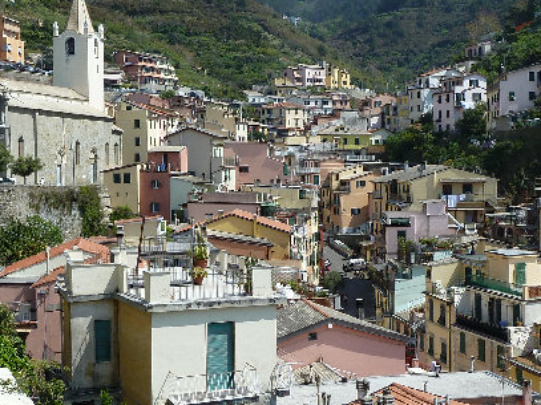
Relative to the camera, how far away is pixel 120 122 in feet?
247

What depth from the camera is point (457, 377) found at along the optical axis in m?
25.8

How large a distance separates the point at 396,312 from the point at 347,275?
542 inches

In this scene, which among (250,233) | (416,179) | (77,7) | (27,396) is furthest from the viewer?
(77,7)

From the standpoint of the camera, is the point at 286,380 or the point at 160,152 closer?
the point at 286,380

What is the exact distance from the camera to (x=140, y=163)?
67.8m

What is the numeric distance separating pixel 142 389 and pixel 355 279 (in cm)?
3725

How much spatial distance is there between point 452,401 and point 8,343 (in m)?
10.8

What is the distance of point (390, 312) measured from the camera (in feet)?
146

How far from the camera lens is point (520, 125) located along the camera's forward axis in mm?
74839

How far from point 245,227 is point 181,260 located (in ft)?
62.5

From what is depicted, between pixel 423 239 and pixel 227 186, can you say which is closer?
pixel 423 239

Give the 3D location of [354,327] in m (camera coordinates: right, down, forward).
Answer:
(2.66, 3.96, 28.29)

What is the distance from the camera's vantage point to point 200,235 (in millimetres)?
29766

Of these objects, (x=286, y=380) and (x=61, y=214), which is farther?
(x=61, y=214)

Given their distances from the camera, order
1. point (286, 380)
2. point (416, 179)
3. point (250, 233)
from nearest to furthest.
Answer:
point (286, 380) < point (250, 233) < point (416, 179)

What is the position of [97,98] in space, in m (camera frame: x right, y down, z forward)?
(-14.26, -8.56, 72.50)

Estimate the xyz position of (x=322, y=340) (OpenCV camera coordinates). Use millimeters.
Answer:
(1602, 4270, 27594)

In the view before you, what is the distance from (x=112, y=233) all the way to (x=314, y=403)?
26501 millimetres

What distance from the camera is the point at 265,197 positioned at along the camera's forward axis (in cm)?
6182

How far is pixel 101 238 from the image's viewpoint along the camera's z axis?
39.8m

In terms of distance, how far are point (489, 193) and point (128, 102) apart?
32161 mm

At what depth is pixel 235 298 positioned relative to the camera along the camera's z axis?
59.2 feet
